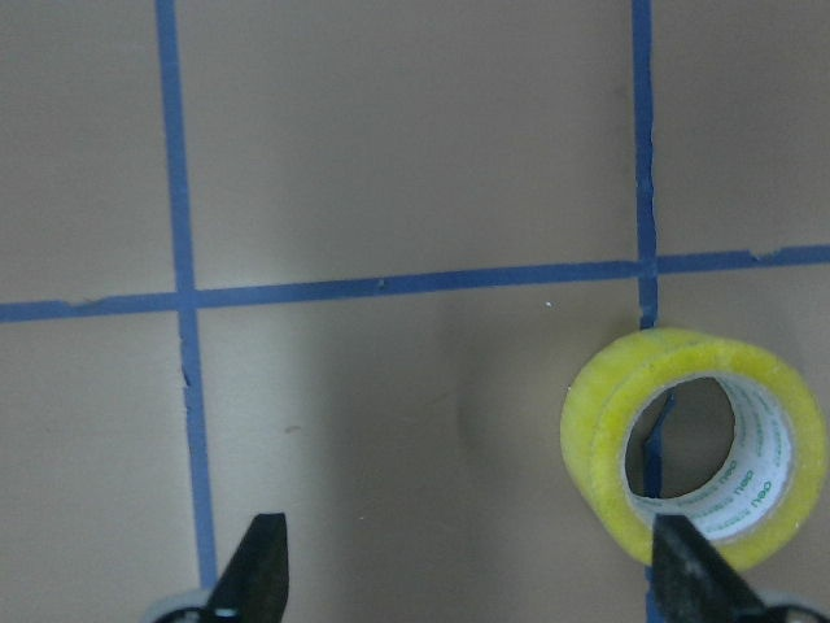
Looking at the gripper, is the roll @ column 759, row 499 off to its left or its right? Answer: Right
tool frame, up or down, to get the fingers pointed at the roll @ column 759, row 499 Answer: Down
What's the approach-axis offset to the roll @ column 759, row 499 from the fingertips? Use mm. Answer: 93 mm
